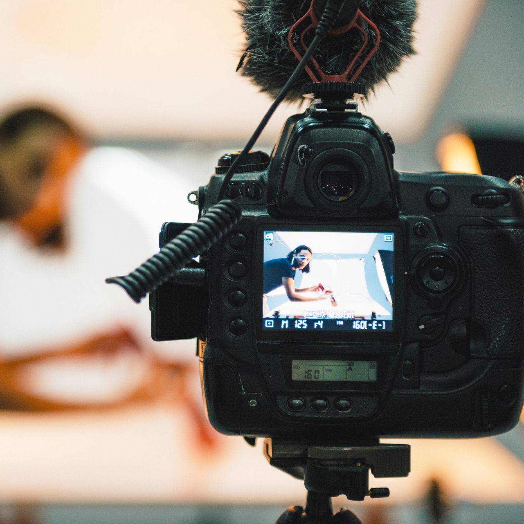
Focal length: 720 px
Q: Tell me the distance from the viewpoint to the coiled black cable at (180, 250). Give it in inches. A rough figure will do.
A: approx. 13 in
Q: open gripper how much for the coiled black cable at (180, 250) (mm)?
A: approx. 12 mm
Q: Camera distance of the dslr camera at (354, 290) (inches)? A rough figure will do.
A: approx. 14 in
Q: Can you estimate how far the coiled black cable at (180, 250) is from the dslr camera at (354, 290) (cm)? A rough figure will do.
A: approx. 9 cm
